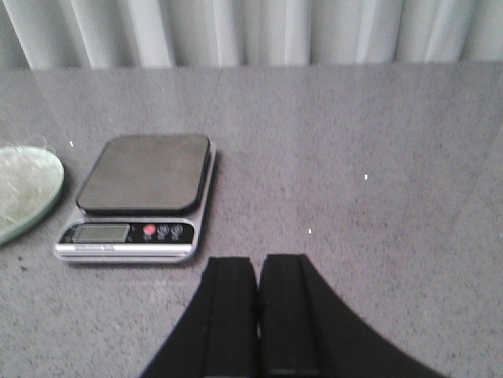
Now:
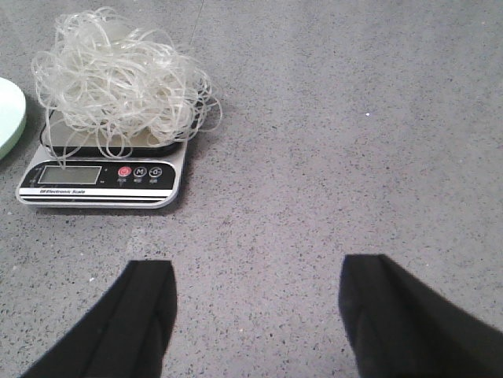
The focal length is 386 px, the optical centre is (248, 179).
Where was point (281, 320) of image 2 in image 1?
hidden
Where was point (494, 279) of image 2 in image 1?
[488, 326]
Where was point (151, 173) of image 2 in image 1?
[173, 231]
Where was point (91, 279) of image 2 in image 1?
[117, 327]
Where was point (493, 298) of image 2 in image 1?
[487, 344]
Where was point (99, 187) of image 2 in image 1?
[127, 244]
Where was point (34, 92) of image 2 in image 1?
[70, 161]
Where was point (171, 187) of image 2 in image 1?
[191, 244]
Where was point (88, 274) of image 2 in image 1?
[114, 322]
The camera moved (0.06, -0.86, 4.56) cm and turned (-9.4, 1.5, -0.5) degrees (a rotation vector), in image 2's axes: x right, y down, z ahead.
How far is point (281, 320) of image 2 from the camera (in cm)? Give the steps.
Same point in image 1: hidden, so can't triangulate
Depth: about 29.2 cm
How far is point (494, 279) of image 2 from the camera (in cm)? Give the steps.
Same point in image 1: (488, 326)
Lens distortion: small
Corrected for the turn = (488, 326) rotated by (9.4, -1.5, 0.5) degrees = (463, 257)
Shift in x = 463 - 494 = -31 px
Pixels from centre = 463 - 248 = 215 px
Depth = (focal length * move right - pixels from centre * move ahead) / shift = (386 * 0.06 - 215 * 4.56) / (-31) = (23.16 - 980.4) / (-31) = -957.24 / (-31) = 30.9 cm
